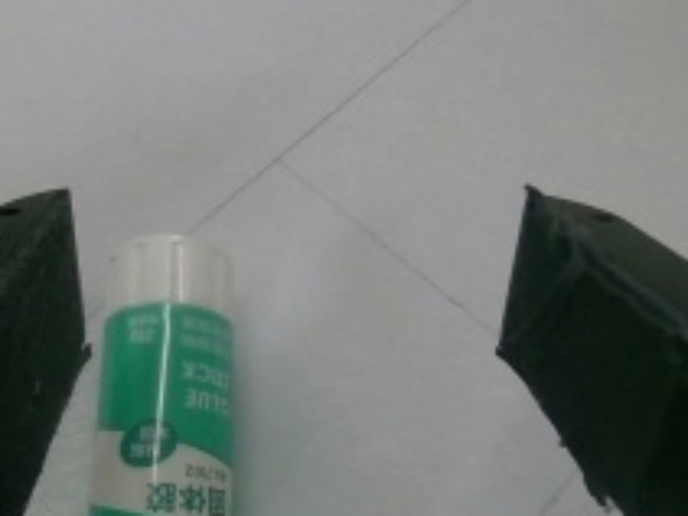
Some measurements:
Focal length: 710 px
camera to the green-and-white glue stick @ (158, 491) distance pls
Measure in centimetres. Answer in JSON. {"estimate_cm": 10.7}
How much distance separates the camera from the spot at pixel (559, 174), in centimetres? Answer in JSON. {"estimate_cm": 17.4}
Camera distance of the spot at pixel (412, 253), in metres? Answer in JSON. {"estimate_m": 0.161}
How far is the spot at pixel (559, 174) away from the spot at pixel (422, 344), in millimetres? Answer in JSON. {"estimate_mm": 55}
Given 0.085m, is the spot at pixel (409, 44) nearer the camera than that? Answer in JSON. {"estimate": false}
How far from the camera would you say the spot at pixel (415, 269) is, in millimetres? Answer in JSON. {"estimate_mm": 158}
